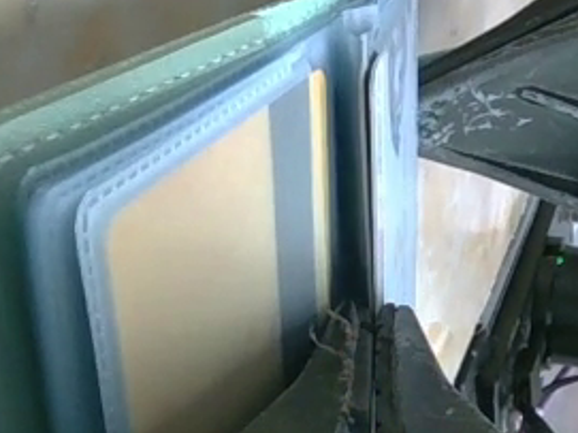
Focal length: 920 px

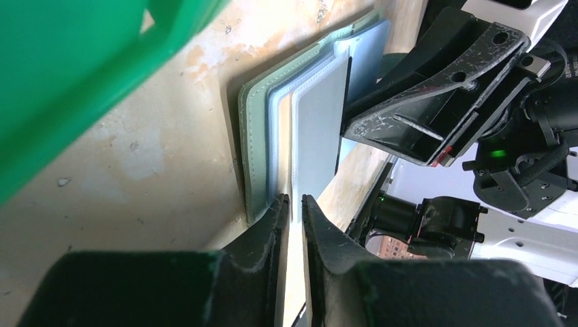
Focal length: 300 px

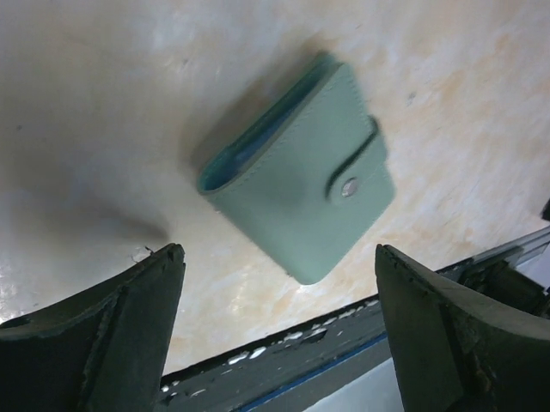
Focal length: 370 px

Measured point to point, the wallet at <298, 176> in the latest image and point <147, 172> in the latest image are 6 centimetres apart.
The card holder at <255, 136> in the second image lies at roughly 11 centimetres from the camera.
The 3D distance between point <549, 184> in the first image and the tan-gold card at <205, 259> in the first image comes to 15 centimetres.
